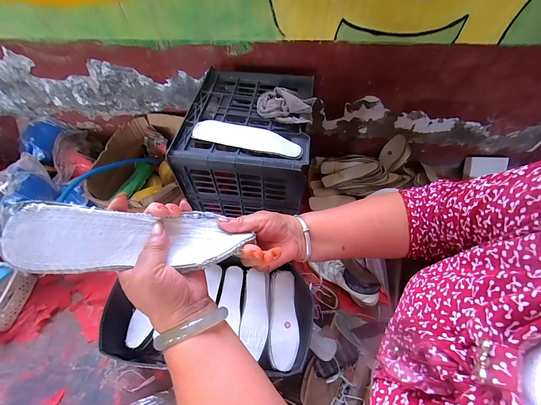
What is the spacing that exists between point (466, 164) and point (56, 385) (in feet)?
5.201

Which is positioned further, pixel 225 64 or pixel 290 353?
pixel 225 64

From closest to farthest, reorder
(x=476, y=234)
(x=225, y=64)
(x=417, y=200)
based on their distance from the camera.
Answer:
(x=476, y=234) → (x=417, y=200) → (x=225, y=64)

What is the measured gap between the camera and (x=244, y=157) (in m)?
0.463

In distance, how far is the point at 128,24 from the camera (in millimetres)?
661

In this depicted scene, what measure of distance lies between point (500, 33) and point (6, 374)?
1610 mm

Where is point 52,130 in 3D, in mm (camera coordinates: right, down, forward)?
(-834, -277, 924)

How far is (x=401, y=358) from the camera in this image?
0.251 m

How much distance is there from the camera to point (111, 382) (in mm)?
643

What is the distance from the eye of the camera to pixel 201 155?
1.527 ft

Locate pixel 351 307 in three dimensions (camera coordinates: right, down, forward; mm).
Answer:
(250, 325, 745)

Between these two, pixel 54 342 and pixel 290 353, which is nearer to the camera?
pixel 290 353

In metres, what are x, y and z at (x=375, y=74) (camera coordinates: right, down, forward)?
(0.318, -0.391, 0.735)

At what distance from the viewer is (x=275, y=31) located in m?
0.663

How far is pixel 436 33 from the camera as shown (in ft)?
2.134

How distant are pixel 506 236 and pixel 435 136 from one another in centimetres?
88.5

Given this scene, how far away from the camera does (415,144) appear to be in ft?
3.166

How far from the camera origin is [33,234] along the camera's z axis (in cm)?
19.3

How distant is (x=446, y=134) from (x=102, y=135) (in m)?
1.361

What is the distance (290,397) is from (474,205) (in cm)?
63.0

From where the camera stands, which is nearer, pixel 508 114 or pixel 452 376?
pixel 452 376

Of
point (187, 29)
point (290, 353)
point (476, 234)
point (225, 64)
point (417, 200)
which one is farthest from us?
point (225, 64)

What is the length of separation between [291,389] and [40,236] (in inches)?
26.27
